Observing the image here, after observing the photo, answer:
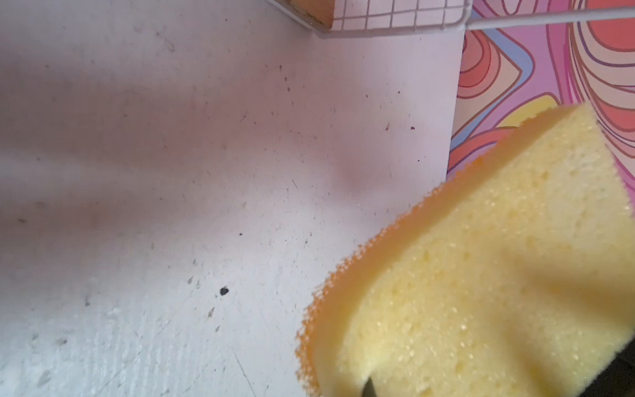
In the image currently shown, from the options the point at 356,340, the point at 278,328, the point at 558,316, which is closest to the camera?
the point at 356,340

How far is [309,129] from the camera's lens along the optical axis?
0.21 metres

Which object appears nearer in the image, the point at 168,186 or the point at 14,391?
the point at 14,391

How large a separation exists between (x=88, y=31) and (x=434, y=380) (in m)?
0.13

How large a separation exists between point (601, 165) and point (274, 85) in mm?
134

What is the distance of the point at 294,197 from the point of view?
0.674ft

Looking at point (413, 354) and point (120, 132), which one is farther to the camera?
point (120, 132)

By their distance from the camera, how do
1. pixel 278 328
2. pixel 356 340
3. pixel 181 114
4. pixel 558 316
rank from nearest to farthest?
pixel 356 340 → pixel 558 316 → pixel 181 114 → pixel 278 328

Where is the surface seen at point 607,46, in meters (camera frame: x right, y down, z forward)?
(0.451, -0.220, 0.527)

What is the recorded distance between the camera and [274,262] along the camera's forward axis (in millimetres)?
197

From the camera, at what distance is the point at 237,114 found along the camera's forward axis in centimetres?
15.7

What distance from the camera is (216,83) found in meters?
0.14

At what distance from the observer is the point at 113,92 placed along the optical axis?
0.11 m

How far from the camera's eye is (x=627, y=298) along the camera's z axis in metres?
0.11

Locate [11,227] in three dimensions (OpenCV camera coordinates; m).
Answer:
(-0.074, 0.006, 0.096)

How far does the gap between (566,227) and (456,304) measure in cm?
4.2

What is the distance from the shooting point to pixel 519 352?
0.10 m

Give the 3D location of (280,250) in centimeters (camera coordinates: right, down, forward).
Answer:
(-1.9, 2.6, 20.1)

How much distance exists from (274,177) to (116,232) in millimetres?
80

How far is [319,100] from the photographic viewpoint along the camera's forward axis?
21.2 centimetres

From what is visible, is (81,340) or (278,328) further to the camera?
(278,328)

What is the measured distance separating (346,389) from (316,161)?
148 millimetres
